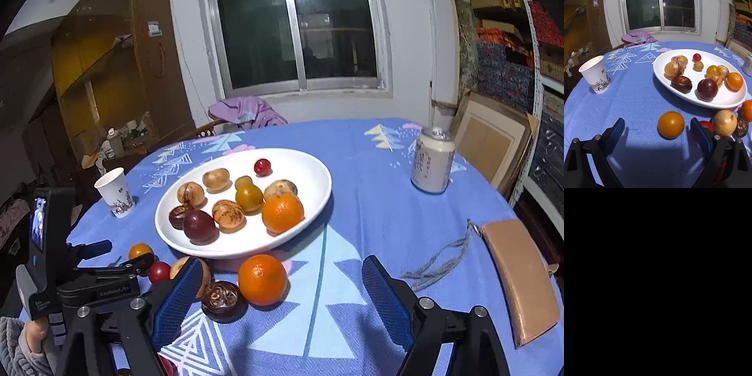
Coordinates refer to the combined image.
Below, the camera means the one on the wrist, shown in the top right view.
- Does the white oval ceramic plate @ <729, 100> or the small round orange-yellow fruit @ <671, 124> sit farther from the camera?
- the white oval ceramic plate
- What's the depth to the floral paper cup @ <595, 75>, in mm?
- approx. 163 millimeters
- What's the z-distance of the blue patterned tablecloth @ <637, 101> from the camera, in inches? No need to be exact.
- approx. 7 inches
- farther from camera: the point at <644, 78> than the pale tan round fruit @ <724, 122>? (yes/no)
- yes
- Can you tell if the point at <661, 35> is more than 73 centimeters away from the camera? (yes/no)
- yes
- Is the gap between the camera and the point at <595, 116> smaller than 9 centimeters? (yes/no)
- no
